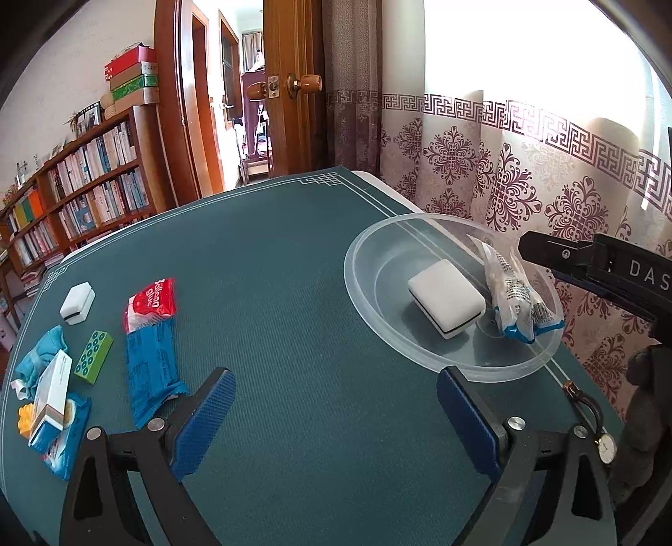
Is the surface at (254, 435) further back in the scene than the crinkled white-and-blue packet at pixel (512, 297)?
No
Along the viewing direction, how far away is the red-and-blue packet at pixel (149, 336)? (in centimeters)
18.4cm
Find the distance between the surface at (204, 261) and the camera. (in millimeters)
297mm
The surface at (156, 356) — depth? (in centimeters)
17.1cm
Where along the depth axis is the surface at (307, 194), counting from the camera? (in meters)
0.430m
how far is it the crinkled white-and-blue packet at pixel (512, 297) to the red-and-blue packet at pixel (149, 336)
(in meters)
0.315m
